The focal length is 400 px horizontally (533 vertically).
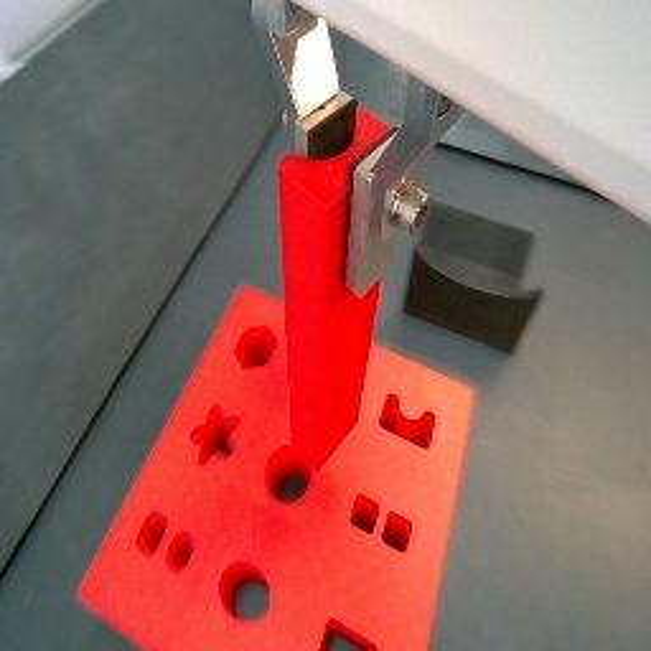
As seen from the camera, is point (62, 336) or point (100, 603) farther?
point (62, 336)

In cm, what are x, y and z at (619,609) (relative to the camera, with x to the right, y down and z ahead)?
(23.1, 16.2, 30.4)

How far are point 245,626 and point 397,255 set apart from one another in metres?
0.331

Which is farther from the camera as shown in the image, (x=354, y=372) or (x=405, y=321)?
(x=405, y=321)

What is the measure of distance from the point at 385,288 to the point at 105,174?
0.305 m

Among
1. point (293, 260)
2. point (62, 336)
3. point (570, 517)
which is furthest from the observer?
point (62, 336)

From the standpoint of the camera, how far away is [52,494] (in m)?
0.355

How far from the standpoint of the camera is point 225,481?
305 millimetres

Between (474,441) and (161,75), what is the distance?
1.418ft

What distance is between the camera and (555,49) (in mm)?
58

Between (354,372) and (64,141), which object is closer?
(354,372)

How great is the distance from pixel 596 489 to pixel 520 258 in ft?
0.615

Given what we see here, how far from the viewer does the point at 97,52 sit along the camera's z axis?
1.271 feet

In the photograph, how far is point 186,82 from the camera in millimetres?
460

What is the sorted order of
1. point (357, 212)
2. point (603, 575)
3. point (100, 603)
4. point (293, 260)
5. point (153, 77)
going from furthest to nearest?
point (153, 77) → point (603, 575) → point (100, 603) → point (293, 260) → point (357, 212)

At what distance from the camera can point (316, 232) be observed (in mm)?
132

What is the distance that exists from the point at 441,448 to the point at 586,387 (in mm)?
185

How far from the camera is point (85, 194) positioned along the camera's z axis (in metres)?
0.379

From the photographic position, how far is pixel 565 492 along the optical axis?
0.344 metres

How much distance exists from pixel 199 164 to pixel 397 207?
0.420 meters

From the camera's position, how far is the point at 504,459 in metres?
0.358

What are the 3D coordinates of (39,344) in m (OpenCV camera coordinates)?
(-0.243, 0.011, 0.345)

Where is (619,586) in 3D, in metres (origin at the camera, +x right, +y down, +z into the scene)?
(0.237, 0.152, 0.311)
